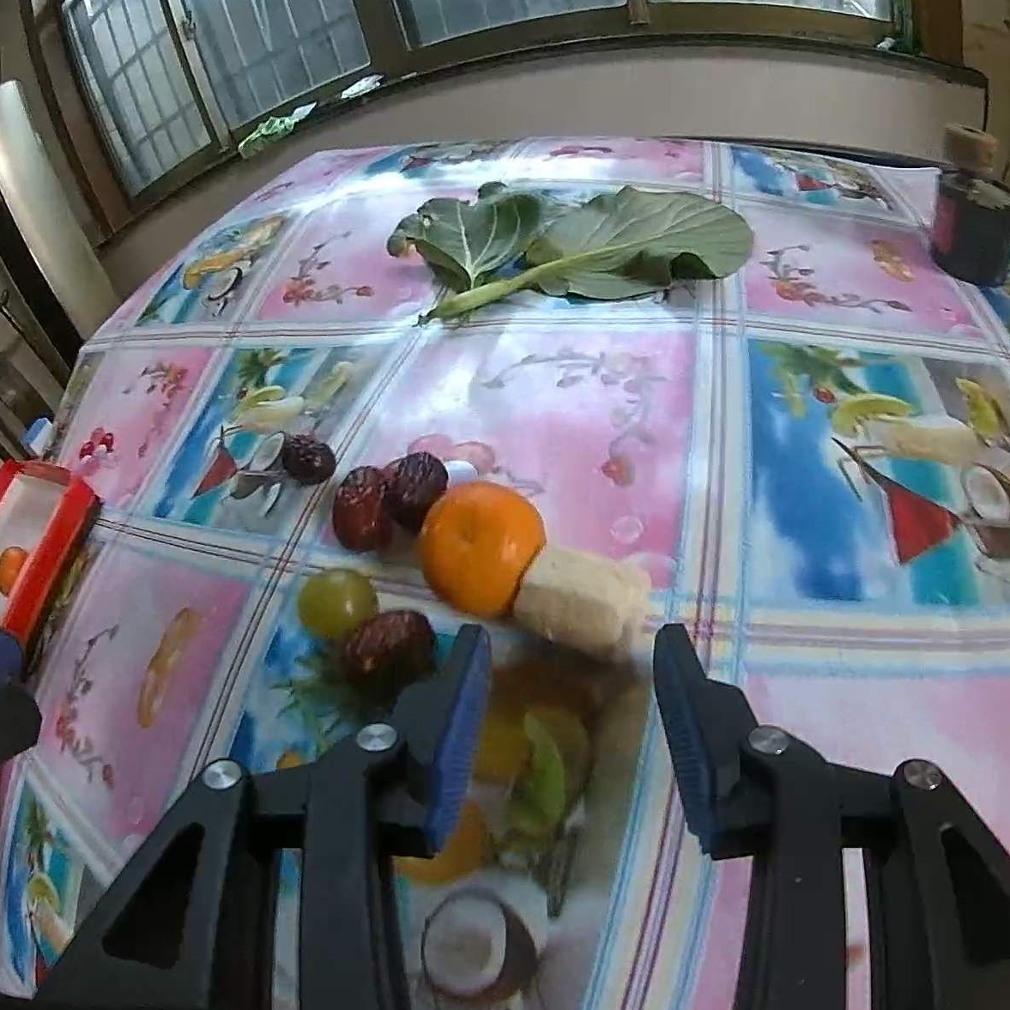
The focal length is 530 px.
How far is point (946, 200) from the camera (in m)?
0.204
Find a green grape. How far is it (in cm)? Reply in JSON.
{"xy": [339, 600], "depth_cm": 14.1}
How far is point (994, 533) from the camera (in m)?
0.132
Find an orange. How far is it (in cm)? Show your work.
Pixel: (481, 537)
Endpoints: (447, 603), (507, 488)
Size in the image = √((507 − 447)² + (603 − 488)²) = 130 px
Actual size ≈ 3.4 cm
Depth = focal length × actual size ÷ size in the image = 530 × 3.4 ÷ 130 = 13.9 cm
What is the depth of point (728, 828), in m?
0.065
